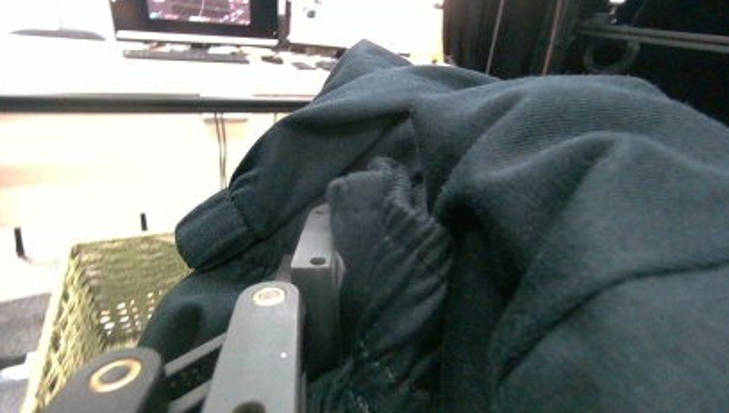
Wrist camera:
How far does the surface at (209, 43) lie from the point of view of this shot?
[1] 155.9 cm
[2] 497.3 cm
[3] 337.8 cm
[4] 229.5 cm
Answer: [1] 155.9 cm
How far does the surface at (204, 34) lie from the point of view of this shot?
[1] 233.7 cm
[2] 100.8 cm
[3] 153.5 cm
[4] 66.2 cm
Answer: [3] 153.5 cm
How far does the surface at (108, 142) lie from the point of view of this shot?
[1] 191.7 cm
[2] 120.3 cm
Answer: [2] 120.3 cm
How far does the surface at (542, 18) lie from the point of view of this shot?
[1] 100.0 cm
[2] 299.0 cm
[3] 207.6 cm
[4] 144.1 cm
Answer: [4] 144.1 cm
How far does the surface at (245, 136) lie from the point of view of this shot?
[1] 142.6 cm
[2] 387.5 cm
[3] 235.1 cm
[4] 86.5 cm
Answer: [1] 142.6 cm
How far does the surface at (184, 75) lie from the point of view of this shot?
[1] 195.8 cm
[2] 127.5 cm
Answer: [2] 127.5 cm
